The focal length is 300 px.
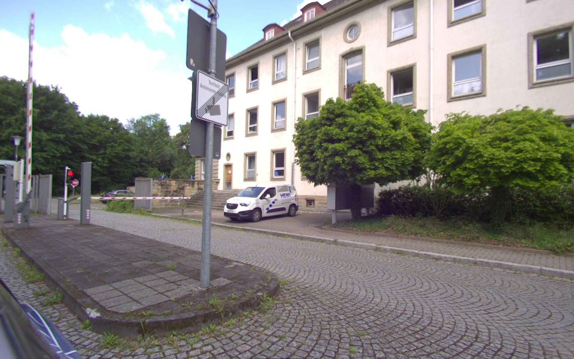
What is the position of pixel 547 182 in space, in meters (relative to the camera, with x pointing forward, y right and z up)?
(7.47, 6.65, -0.09)

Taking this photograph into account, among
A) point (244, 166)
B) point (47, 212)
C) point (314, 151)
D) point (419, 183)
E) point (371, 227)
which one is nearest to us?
point (371, 227)

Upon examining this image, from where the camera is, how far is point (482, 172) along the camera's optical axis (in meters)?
8.14

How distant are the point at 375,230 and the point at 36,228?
11.3 meters

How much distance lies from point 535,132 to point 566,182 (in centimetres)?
141

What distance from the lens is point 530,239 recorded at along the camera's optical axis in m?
8.08

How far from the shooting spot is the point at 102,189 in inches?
2531

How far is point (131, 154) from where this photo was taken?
64734mm

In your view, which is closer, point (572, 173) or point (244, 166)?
point (572, 173)

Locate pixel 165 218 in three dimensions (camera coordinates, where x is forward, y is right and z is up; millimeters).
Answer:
(17554, -6882, -2270)

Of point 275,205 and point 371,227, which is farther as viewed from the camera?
point 275,205

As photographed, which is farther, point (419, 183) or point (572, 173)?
point (419, 183)

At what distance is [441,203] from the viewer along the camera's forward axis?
12.7 m

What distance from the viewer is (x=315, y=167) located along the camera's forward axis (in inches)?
466

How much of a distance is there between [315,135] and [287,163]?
9079 millimetres

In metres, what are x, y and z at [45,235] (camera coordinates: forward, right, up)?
(8.22, -6.53, -1.53)

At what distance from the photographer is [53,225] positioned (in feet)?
34.5

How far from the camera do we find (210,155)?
89.1ft

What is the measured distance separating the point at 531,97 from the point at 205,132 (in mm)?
23578

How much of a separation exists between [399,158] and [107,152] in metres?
63.2

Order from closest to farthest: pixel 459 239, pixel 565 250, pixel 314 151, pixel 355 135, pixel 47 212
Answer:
pixel 565 250 → pixel 459 239 → pixel 355 135 → pixel 314 151 → pixel 47 212

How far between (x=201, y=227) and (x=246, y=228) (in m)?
2.30

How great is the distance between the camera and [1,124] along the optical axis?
46451 mm
